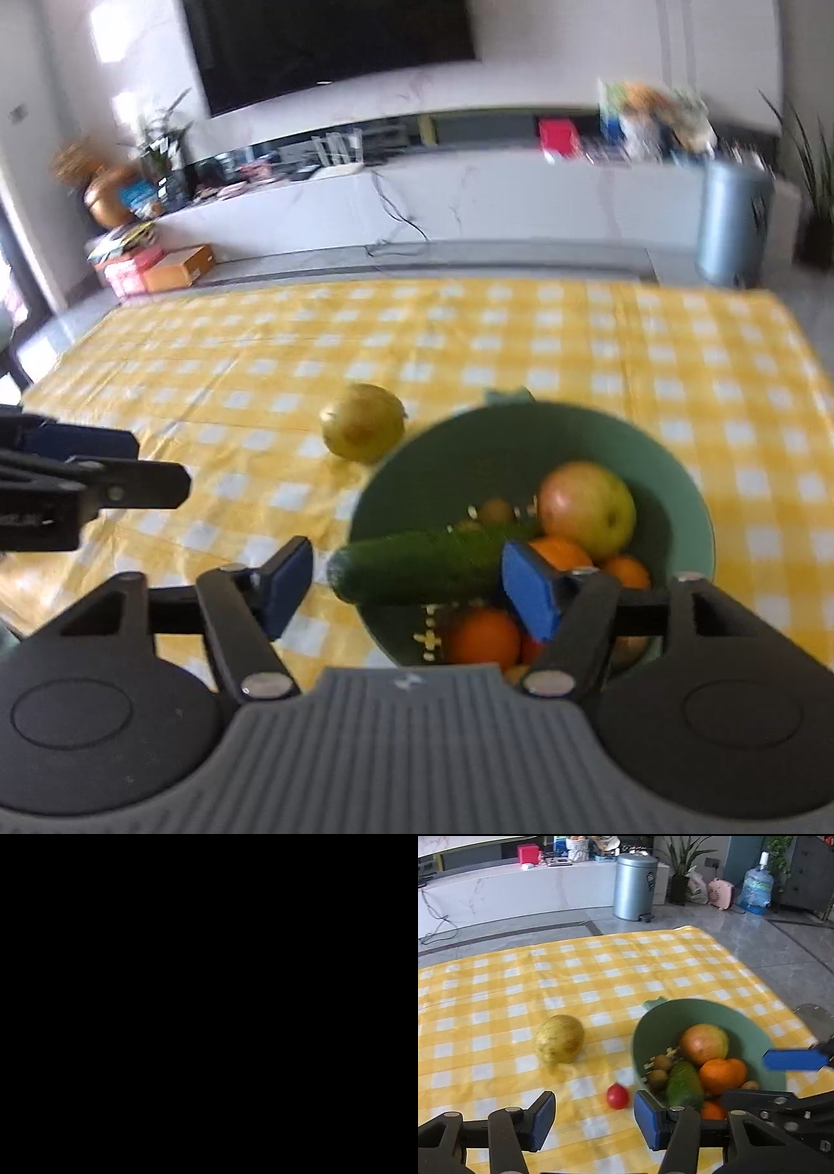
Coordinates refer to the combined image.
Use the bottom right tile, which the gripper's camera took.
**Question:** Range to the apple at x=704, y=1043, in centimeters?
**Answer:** Estimated at 33.9cm.

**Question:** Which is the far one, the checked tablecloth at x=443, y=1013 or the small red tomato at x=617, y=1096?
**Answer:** the checked tablecloth

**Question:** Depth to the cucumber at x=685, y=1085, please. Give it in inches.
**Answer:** I'd estimate 10.1in.

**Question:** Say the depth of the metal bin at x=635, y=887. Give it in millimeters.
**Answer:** Its depth is about 1545mm.

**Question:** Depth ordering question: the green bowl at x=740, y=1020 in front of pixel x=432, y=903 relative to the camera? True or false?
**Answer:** true

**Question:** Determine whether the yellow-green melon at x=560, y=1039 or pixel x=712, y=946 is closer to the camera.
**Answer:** Looks like the yellow-green melon at x=560, y=1039.

